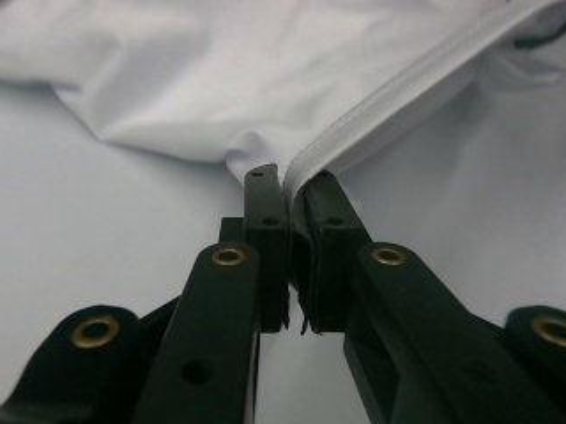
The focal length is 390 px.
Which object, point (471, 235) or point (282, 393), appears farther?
point (471, 235)

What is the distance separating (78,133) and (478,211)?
201 mm

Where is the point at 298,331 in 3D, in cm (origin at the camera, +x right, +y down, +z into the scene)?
(0.5, 4.3, 13.9)

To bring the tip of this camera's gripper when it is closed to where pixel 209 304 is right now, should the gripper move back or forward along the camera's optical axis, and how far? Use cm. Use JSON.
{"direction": "back", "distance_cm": 4.4}

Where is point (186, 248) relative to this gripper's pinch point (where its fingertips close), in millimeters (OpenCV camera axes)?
(-39, 20, 53)

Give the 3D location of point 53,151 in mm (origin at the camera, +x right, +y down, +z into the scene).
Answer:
(-123, -33, 198)

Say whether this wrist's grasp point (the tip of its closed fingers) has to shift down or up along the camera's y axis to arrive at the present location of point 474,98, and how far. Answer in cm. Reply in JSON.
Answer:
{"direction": "up", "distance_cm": 5.1}

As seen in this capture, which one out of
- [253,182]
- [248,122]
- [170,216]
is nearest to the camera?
[253,182]

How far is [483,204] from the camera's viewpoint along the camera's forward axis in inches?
6.33

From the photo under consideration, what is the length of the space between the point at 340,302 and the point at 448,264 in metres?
0.079

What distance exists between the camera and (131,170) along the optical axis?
18.6 centimetres

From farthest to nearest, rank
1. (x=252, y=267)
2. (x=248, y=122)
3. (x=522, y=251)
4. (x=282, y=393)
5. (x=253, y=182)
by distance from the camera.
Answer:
(x=248, y=122), (x=522, y=251), (x=282, y=393), (x=253, y=182), (x=252, y=267)

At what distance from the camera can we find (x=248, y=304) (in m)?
0.064

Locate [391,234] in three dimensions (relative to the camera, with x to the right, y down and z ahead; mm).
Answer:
(43, 9, 157)

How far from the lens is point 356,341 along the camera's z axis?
3.19 inches

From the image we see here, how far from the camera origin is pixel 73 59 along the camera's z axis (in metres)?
0.215

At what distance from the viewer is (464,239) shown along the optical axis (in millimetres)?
153

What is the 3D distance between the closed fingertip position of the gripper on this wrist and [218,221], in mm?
65

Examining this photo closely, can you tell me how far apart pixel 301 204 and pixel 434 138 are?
10.6cm

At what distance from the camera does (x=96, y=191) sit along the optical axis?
0.594ft

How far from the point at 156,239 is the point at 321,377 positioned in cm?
8.8

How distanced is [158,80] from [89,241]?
0.099 metres

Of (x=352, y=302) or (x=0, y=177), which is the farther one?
(x=0, y=177)

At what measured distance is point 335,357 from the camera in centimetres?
13.3

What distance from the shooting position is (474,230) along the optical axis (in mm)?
155

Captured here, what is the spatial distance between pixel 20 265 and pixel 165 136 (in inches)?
3.49

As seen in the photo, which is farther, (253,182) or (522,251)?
(522,251)
